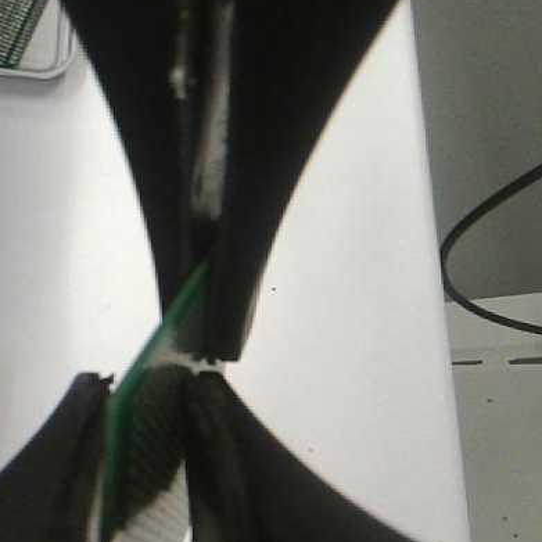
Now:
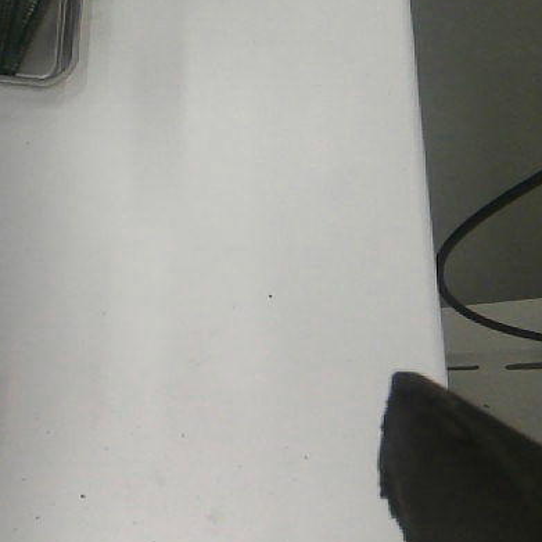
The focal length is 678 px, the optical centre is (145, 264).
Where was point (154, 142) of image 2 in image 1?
hidden
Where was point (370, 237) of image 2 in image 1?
[375, 227]
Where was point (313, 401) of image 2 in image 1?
[320, 392]
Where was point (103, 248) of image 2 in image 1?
[106, 240]
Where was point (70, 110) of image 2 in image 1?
[71, 102]
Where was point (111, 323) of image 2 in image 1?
[115, 315]
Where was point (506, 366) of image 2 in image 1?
[509, 361]
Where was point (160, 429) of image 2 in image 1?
hidden
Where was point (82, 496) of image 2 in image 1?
hidden
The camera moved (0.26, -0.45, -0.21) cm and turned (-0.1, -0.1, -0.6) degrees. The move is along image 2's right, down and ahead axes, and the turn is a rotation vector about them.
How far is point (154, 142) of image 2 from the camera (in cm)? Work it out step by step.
Same point in image 1: hidden, so can't triangulate
Estimated depth ≈ 33.2 cm
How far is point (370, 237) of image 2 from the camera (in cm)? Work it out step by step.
Same point in image 1: (375, 227)
Lens distortion: small
Without the rotation = (375, 227) rotated by (0.1, 0.1, 0.6) degrees = (377, 228)
Shift in y = 228 - 237 = -9 px, too small to triangulate
Estimated depth ≈ 32.7 cm
